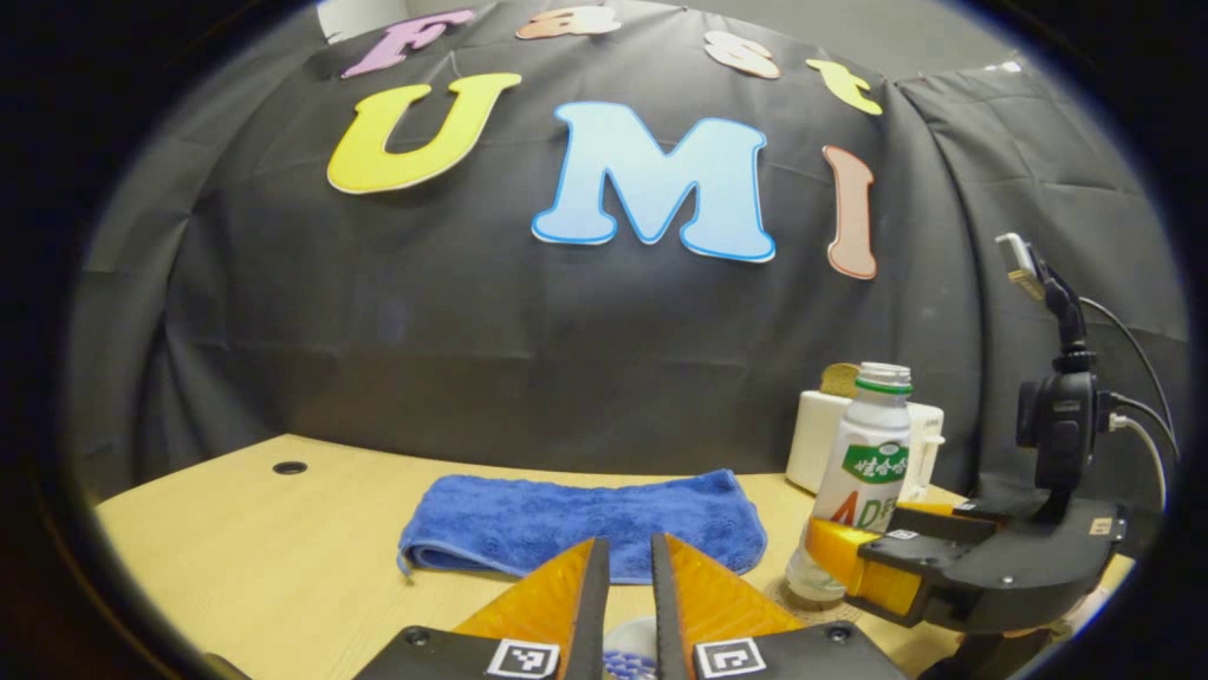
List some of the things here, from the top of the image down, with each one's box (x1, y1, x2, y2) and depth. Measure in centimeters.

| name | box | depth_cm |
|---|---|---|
| yellow letter U | [327, 73, 521, 194] | 43.7 |
| blue letter M | [532, 102, 775, 263] | 57.0 |
| white container | [785, 390, 944, 501] | 55.1 |
| blue towel | [398, 469, 766, 584] | 33.7 |

